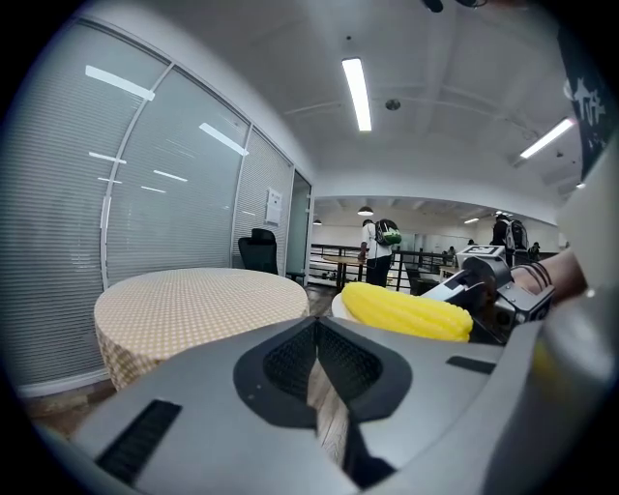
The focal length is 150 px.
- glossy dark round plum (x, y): Not in frame
